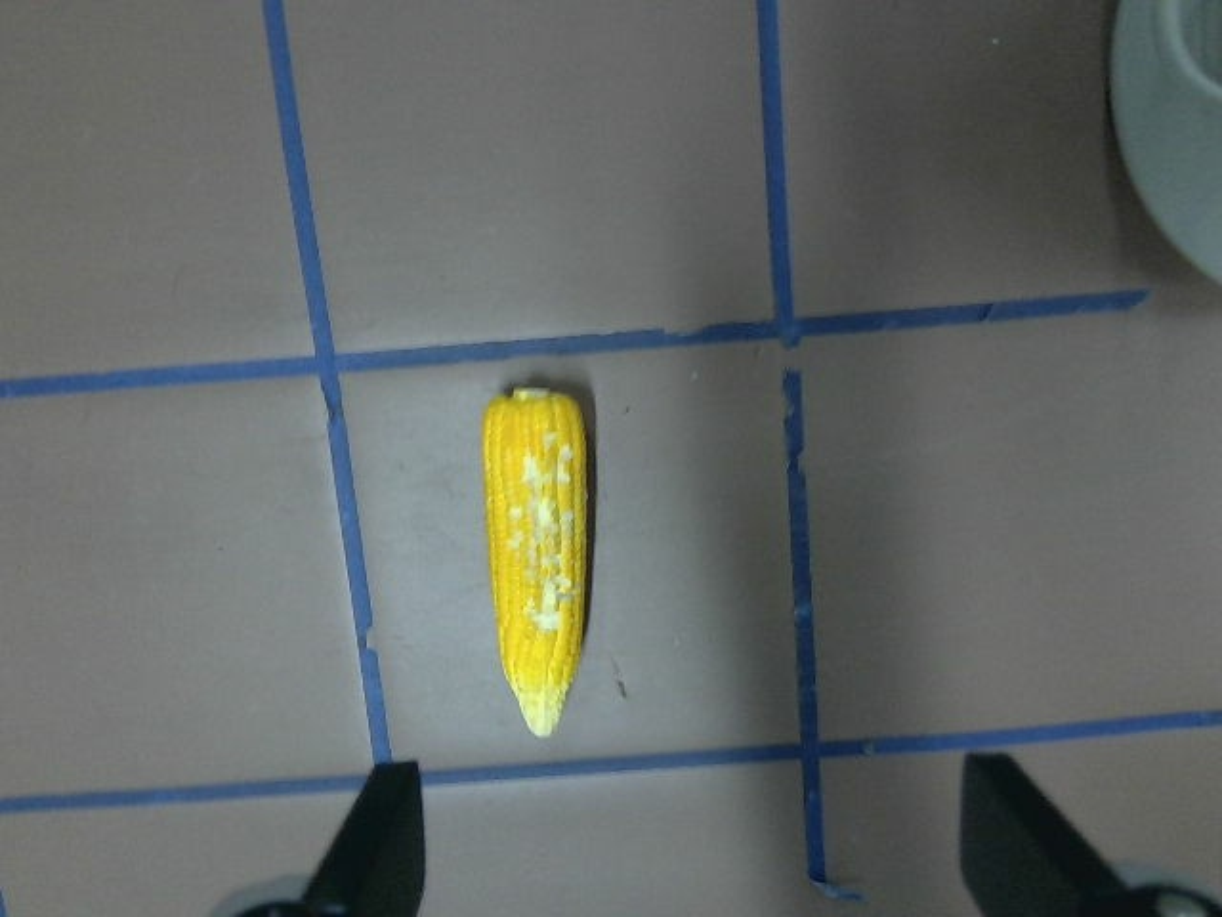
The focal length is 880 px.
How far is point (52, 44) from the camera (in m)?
0.43
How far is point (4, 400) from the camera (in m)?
0.46
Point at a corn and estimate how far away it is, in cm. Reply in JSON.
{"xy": [531, 425], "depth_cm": 42.7}
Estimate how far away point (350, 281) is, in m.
0.45
